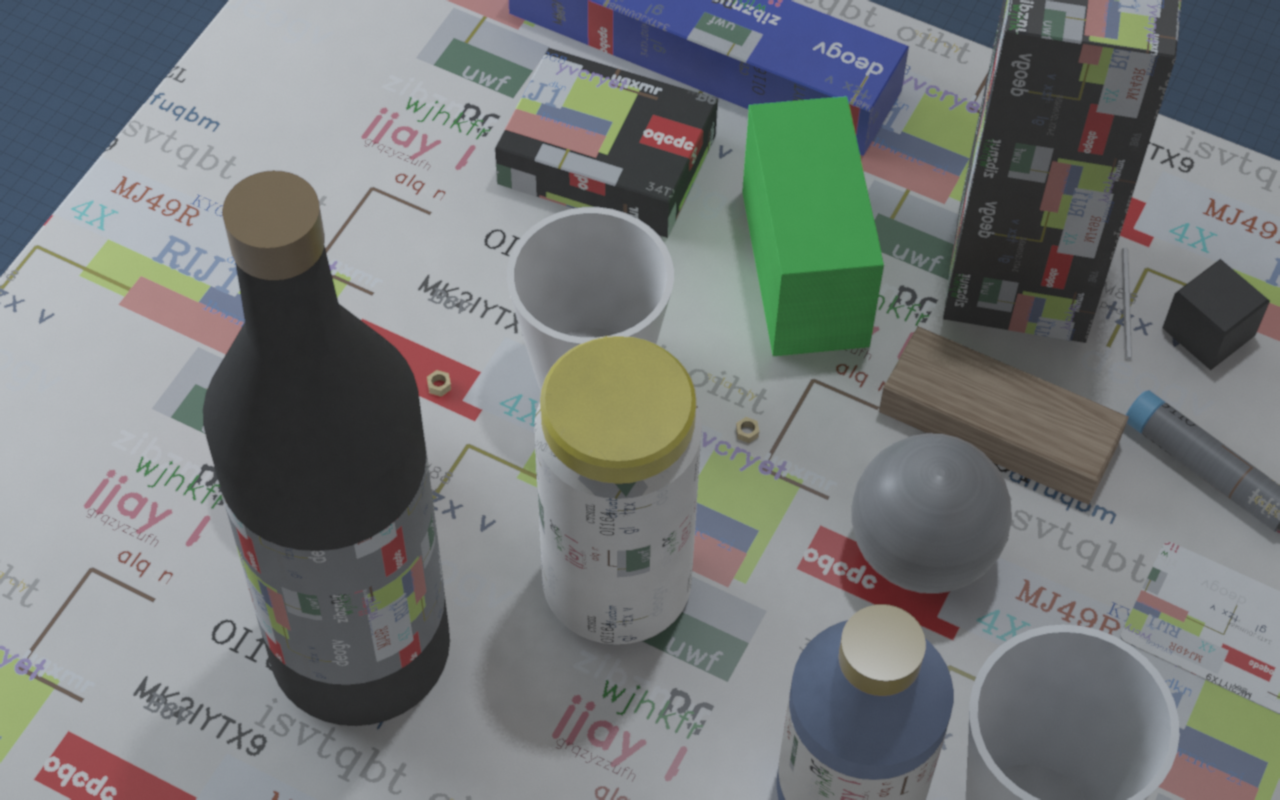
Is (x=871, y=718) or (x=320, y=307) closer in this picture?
(x=320, y=307)

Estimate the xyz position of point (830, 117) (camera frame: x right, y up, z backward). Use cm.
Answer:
(8.6, 12.7, -103.7)

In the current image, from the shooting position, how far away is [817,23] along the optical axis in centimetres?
110.6

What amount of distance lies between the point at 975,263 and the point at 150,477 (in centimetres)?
37.4

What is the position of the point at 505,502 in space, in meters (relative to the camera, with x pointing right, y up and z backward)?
(-0.059, -0.045, -1.003)

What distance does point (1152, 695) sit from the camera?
855mm

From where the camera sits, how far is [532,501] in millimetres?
1003

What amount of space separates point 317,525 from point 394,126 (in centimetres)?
35.7

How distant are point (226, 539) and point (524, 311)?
16.4 cm

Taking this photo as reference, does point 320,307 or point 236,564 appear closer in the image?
point 320,307

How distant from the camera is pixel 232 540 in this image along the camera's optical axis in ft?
3.25

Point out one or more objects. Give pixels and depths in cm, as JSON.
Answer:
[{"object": "box", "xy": [1057, 160], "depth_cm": 94.7}]

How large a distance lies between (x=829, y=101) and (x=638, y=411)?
9.82 inches

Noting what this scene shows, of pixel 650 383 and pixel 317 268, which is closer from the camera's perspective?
pixel 317 268

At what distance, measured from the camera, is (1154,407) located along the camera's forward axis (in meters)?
1.01

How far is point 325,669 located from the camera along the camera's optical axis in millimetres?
901

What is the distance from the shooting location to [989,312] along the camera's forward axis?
1.04m

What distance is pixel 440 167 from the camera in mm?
1101
